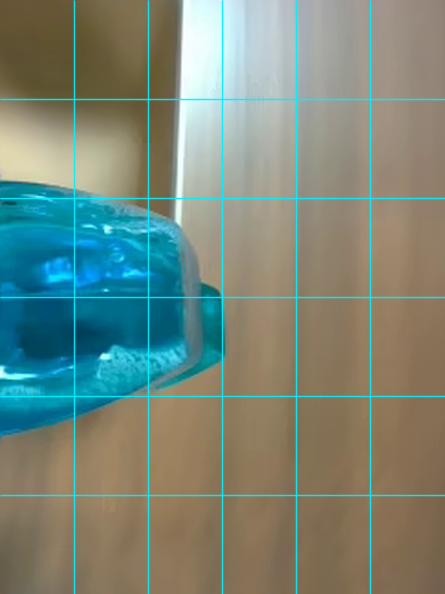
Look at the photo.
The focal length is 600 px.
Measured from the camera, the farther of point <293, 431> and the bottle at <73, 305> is point <293, 431>.
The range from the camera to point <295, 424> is 40.6cm.
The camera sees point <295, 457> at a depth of 40.1cm.
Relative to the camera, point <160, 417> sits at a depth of 37.5cm.
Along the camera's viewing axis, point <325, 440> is 41.1cm out.
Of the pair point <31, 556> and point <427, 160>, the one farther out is point <427, 160>.
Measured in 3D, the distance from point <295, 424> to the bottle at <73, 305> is 34.5cm.
